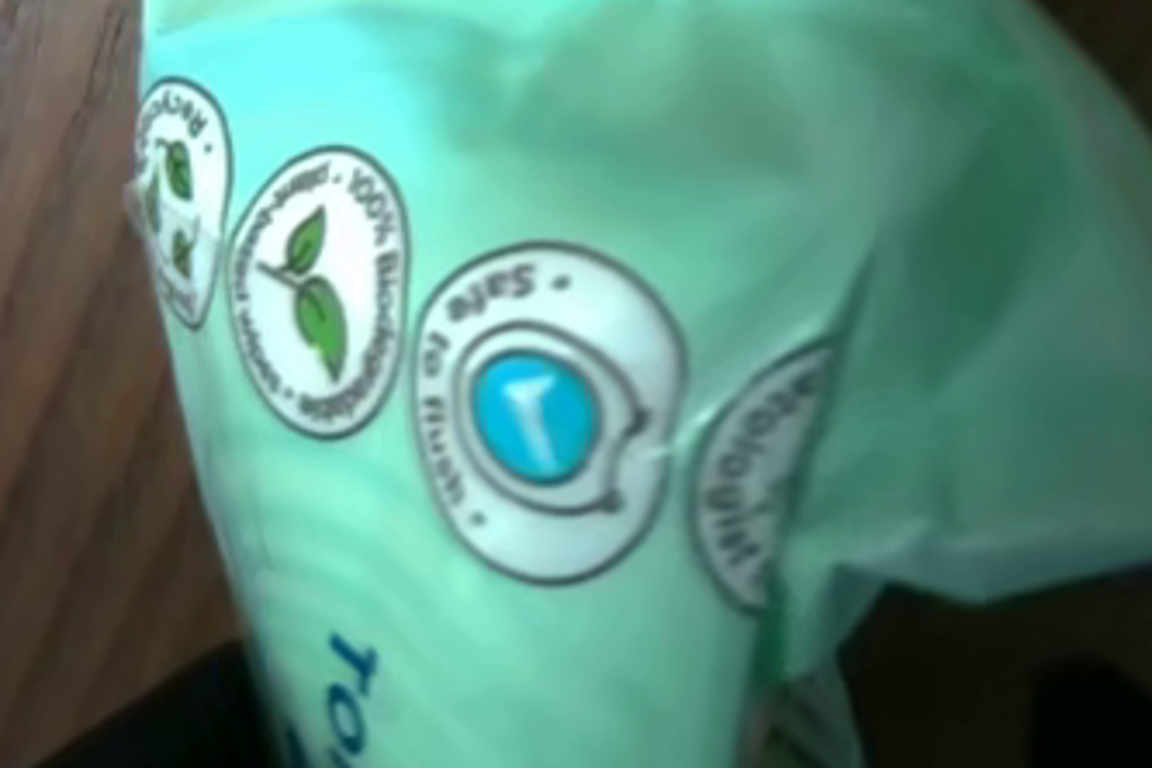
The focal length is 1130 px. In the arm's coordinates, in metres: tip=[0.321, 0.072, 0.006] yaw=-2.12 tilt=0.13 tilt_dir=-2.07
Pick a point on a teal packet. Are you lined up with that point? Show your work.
Teal packet: at (710, 309)
Going straight down, the gripper lands at: (627, 558)
Offset right in the image ≈ -0.001 m
Offset up in the image ≈ 0.052 m
Image right, in the arm's axes = (cos(yaw), sin(yaw)) = (cos(-2.12), sin(-2.12)) = (-0.522, -0.853)
Image up, in the arm's axes = (-sin(yaw), cos(yaw)) = (0.853, -0.522)
Move = offset right * image right + offset up * image up = -0.001 * (-0.522, -0.853) + 0.052 * (0.853, -0.522) = (0.045, -0.026) m
Target = tip + move = (0.321, 0.072) + (0.045, -0.026) = (0.366, 0.046) m
Length of the move = sqrt(0.045^2 + (-0.026)^2) = 0.052 m
Lined up (within 0.02 m)? 0.052 >= 0.02, so no
